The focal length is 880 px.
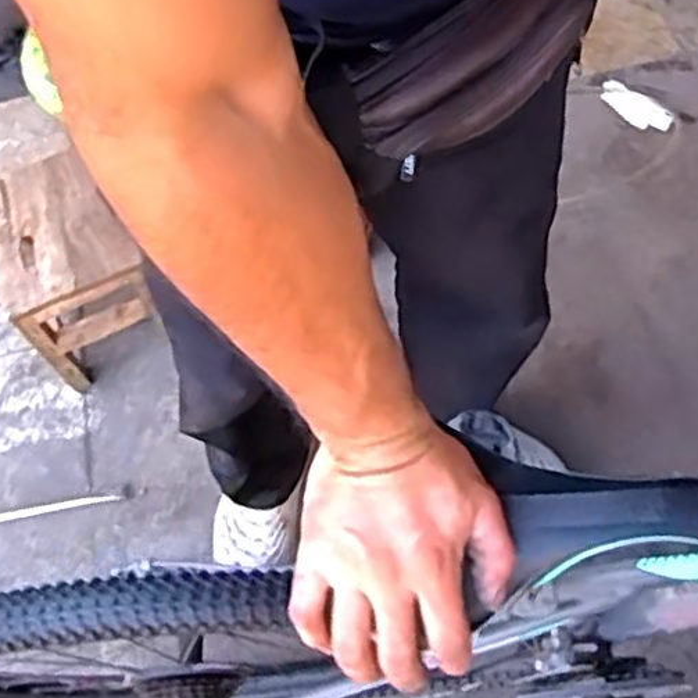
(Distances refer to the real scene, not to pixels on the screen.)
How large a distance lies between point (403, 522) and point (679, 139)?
49.74 inches

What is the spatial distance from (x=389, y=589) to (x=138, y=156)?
291 mm

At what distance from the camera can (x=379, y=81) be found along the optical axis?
1.650ft

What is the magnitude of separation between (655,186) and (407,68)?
1.13 meters

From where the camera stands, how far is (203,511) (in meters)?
1.34

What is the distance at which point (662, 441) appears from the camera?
1.33m

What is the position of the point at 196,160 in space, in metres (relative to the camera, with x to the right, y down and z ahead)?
(-0.055, -0.068, 0.310)

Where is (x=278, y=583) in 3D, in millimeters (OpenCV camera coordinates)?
(-56, 183, 719)

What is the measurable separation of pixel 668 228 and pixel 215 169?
132.7cm

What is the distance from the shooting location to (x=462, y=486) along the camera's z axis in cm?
50.7

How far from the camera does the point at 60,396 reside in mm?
1450

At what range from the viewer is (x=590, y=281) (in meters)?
1.46

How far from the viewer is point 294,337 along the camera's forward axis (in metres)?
0.41

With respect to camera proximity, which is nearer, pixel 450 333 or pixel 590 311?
pixel 450 333

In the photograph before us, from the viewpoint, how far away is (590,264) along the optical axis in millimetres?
1471

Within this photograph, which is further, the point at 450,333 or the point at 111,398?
the point at 111,398

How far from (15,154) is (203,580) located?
127.9cm

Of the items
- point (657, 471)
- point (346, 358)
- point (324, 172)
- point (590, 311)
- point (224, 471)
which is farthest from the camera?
point (590, 311)

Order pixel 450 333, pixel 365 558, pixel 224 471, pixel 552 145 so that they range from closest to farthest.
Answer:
1. pixel 365 558
2. pixel 552 145
3. pixel 450 333
4. pixel 224 471

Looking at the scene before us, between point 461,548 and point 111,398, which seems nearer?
point 461,548

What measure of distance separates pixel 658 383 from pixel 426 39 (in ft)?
3.32

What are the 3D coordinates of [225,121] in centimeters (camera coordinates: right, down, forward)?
(-4.5, -8.3, 31.5)

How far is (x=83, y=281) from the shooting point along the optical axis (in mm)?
1259
